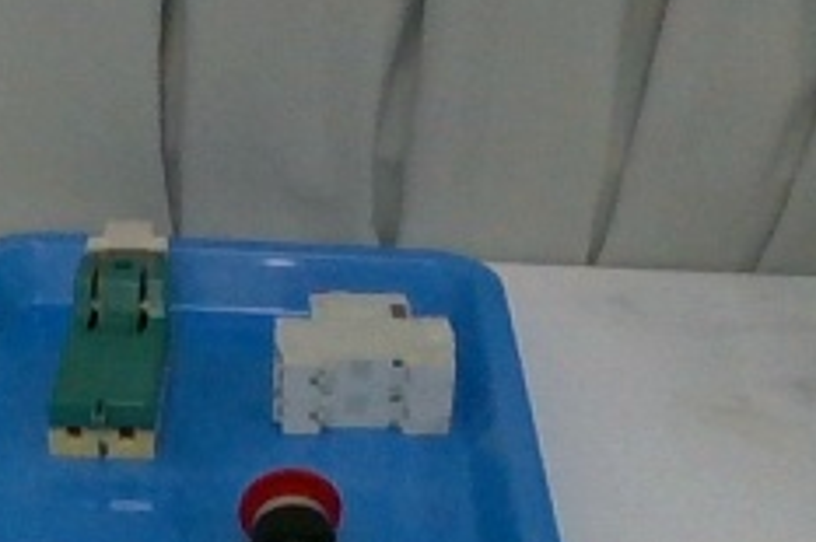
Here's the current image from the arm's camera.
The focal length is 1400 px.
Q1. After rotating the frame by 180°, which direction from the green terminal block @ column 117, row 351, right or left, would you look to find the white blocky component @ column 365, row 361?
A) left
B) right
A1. A) left

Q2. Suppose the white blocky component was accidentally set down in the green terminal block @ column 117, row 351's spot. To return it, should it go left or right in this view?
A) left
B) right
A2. B) right

